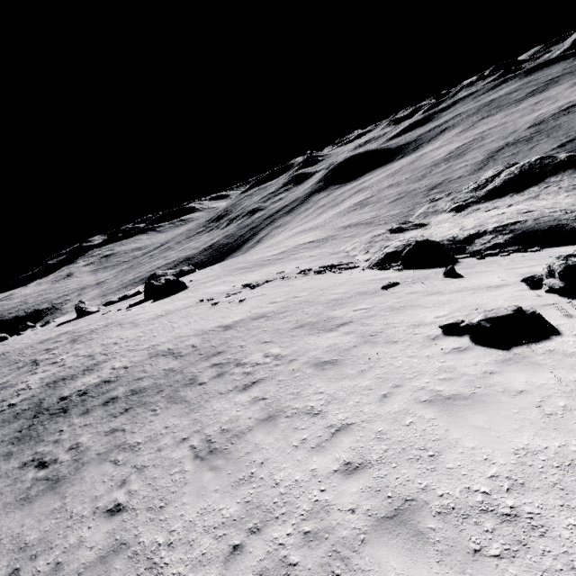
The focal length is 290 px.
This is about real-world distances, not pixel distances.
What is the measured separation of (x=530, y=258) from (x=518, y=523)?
1522 cm

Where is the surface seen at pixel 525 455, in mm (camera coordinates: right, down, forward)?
(3374, 2388, 4098)

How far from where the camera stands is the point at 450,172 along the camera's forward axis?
207ft

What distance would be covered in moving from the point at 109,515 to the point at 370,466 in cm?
634

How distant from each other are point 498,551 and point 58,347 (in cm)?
3220

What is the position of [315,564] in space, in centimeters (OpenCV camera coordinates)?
(38, 384, 400)

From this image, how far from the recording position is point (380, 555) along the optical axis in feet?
12.3

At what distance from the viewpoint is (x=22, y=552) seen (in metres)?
6.86

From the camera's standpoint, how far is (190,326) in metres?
19.2

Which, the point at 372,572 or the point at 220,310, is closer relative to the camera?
the point at 372,572

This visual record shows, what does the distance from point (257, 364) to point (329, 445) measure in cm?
543

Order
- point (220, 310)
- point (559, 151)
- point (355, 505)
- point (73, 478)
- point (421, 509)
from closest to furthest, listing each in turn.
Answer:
point (421, 509), point (355, 505), point (73, 478), point (220, 310), point (559, 151)

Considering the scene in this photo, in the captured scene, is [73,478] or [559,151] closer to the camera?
[73,478]

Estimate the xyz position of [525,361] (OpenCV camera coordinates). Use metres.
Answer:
(4.87, 1.51, 5.91)

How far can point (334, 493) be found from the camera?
4895 millimetres

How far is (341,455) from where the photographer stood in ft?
18.3

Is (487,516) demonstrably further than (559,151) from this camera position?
No

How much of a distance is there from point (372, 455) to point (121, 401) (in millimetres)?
11163

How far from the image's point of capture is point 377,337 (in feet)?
31.6

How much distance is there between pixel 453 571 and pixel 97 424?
12.4 m

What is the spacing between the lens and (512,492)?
3.72 metres

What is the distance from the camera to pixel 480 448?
448 centimetres

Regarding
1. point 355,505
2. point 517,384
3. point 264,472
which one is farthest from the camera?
point 264,472
